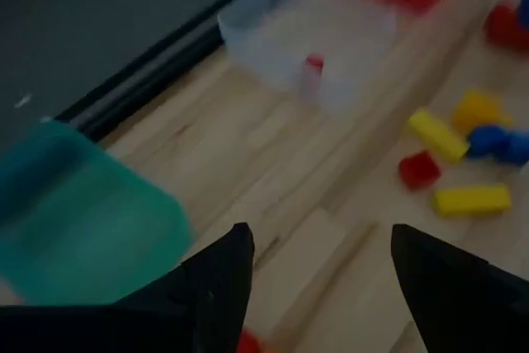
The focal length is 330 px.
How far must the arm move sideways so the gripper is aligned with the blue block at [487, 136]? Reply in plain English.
For the blue block at [487, 136]: 19.4 cm to the right.
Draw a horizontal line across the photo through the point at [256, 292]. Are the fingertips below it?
No.
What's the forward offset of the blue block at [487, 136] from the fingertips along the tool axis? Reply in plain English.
That'd be 24.7 cm.
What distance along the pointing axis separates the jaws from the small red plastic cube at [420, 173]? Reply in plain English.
Around 22.3 cm to go.
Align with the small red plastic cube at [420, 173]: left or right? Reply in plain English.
Hmm, right.
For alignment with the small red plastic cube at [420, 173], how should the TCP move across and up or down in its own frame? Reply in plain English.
The sideways and vertical offset from the gripper's axis to the small red plastic cube at [420, 173] is 11.7 cm to the right and 5.0 cm down.
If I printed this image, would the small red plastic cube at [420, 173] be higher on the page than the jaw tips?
Yes.
